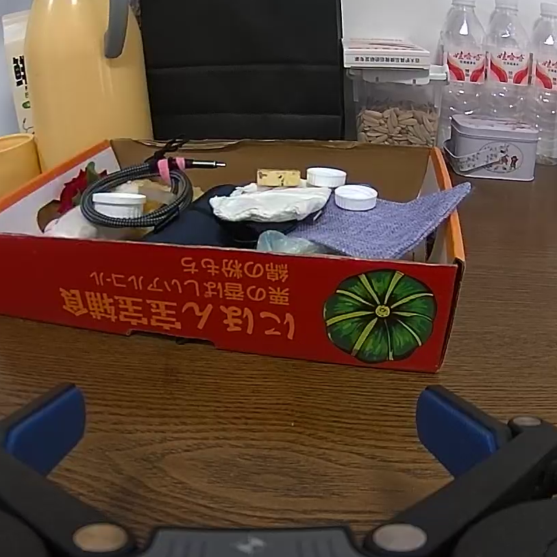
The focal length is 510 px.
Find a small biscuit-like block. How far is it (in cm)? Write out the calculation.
Position in the image: (264, 177)
Opposite edges: (256, 178), (300, 178)
Span in the image = 300 - 256 = 44 px
Real span ≈ 3.2 cm
Distance = focal length × real span / span in the image = 510 × 3.2 / 44 = 37.1 cm
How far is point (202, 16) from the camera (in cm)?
58.1
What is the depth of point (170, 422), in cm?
25.4
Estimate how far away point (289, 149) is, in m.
0.465
